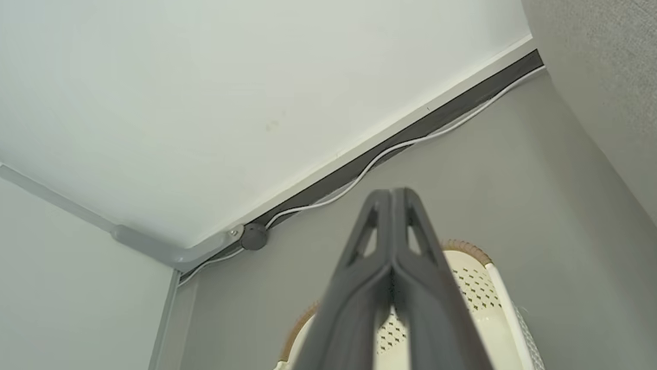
the spot at (62,17) z distance from camera: 23.7 inches
distance from camera to the spot at (16,258): 28.1 inches
depth at the spot at (134,309): 32.2 inches
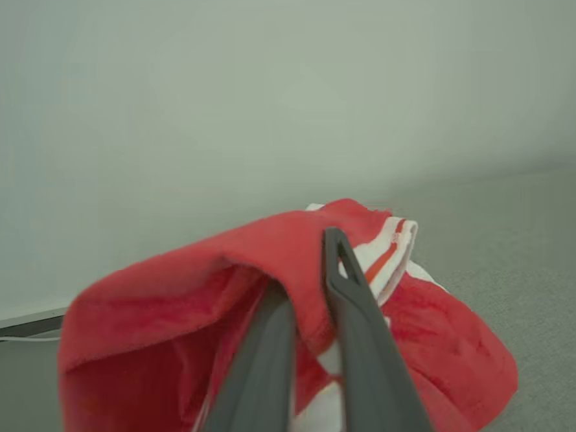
the spot at (575,250) z distance from camera: 12.1 inches
distance from camera to the spot at (33,144): 14.7 inches
depth at the spot at (203,116): 15.6 inches
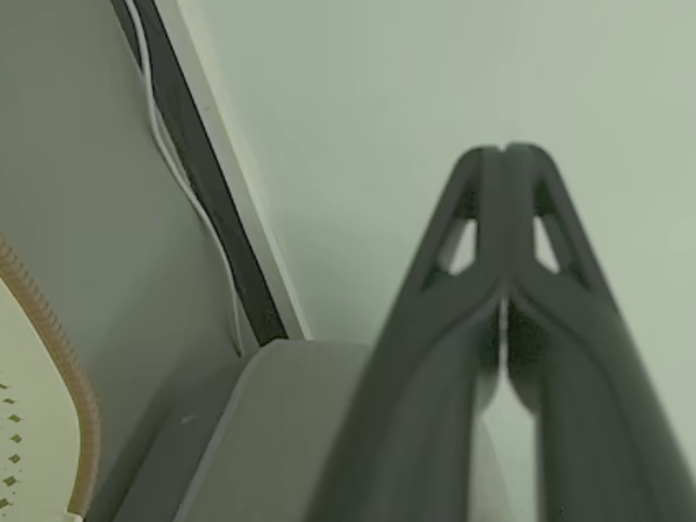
the spot at (261,496) z distance from camera: 24.9 inches
distance from camera to the spot at (232,485): 25.4 inches
depth at the spot at (542,64): 22.5 inches
